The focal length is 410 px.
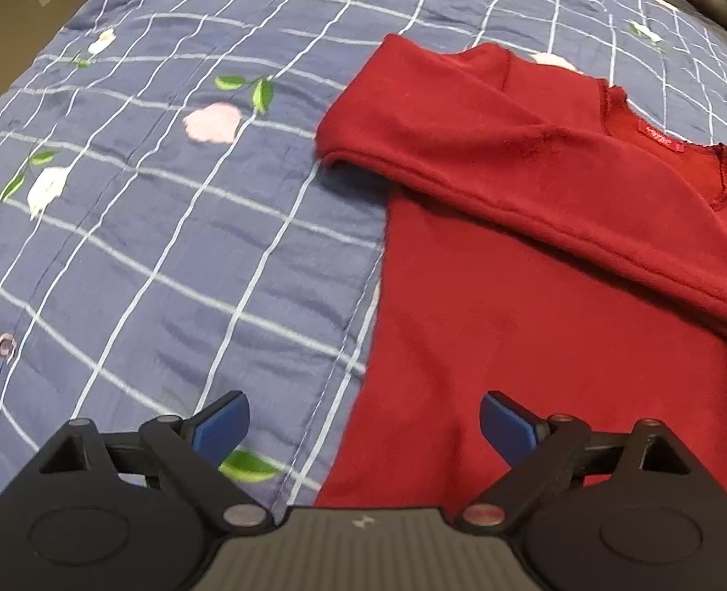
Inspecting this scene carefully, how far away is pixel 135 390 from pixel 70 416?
5.0cm

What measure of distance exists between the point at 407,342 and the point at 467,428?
0.173 feet

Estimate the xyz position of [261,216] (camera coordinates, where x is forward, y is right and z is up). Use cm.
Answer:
(24.1, -6.2, 4.8)

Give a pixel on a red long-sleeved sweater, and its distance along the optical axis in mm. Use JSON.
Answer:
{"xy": [553, 313], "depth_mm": 209}

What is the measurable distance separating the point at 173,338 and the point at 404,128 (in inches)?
7.39

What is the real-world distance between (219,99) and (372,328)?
22.1 centimetres

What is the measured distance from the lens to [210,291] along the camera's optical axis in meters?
0.222

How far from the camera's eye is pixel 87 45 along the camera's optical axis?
337mm

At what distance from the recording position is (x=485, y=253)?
0.223 m

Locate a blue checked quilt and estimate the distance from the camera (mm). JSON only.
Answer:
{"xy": [141, 224], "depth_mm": 240}

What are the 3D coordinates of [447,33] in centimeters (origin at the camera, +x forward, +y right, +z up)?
(31.9, 7.8, 24.5)

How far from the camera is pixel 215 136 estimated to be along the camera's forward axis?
0.268 m

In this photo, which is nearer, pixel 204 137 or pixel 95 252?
pixel 95 252

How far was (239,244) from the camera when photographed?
0.233 meters

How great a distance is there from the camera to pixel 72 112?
287 mm

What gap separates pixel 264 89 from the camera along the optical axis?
11.23 inches

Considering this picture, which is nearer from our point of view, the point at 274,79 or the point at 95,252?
the point at 95,252

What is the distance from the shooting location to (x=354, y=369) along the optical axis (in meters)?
0.206

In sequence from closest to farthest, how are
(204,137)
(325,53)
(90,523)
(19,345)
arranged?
(90,523) < (19,345) < (204,137) < (325,53)
